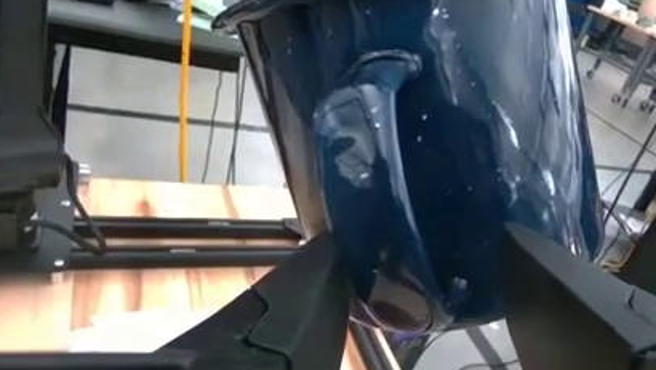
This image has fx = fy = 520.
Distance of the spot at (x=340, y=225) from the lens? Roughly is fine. 4 in
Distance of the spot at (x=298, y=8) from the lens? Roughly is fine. 4 in
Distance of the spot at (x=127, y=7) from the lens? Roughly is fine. 39 in
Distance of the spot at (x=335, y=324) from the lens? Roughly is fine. 4 in
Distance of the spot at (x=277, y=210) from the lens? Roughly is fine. 32 in
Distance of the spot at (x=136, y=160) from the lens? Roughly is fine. 91 in
